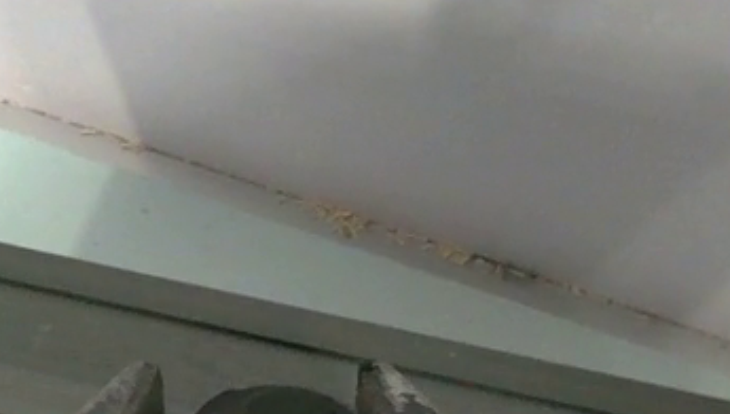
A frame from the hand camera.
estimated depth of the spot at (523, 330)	419 mm
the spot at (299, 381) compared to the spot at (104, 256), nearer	the spot at (299, 381)
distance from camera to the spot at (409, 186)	411 mm
